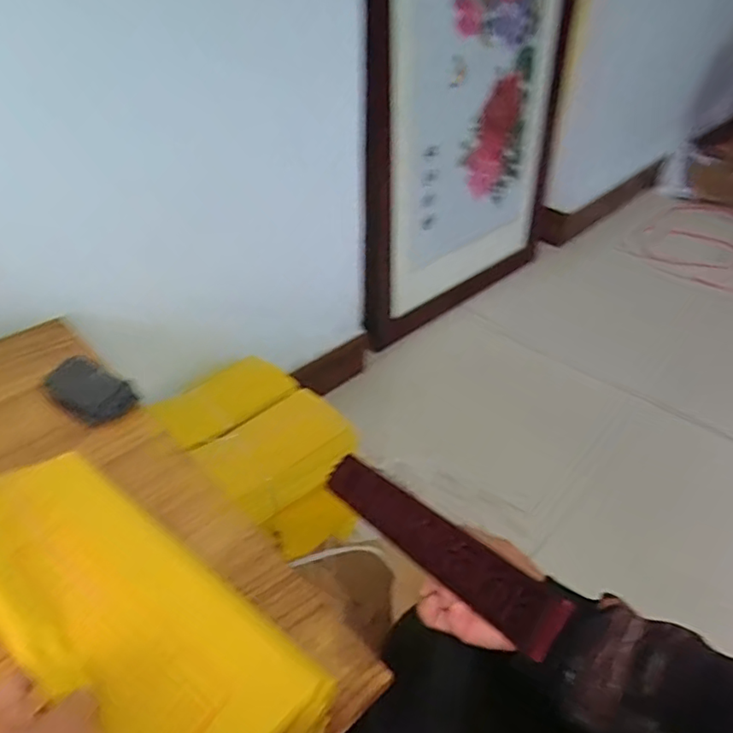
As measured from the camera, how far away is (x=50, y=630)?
0.389 meters

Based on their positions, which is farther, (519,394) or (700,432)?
(519,394)

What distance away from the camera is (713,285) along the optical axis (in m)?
1.715

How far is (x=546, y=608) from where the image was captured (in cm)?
36.5

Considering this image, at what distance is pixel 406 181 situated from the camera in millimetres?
1321

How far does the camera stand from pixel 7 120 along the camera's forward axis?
1120 mm

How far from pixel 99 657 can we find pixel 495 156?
1373 mm

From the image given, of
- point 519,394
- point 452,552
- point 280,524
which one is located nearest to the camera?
point 452,552

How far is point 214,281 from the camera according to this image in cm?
133.4

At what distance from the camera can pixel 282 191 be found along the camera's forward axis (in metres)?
1.149

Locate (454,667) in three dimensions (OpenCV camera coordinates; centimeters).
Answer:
(6.9, 23.5, 45.0)

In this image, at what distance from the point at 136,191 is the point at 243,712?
111.5 centimetres

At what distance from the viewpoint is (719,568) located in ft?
4.095

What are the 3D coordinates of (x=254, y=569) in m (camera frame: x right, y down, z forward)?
(-0.099, 0.178, 0.505)

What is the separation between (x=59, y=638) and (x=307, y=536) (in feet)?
1.751

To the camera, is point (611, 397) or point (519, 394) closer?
point (611, 397)

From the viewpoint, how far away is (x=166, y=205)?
1.232 metres

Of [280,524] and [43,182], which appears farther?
[43,182]

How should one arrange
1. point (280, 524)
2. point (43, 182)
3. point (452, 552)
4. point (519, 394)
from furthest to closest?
1. point (519, 394)
2. point (43, 182)
3. point (280, 524)
4. point (452, 552)

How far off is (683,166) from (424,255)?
128.2cm

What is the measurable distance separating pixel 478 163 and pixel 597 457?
2.484ft

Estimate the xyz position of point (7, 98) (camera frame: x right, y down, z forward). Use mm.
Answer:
(-683, -509, 1094)

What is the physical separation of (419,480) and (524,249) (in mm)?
915
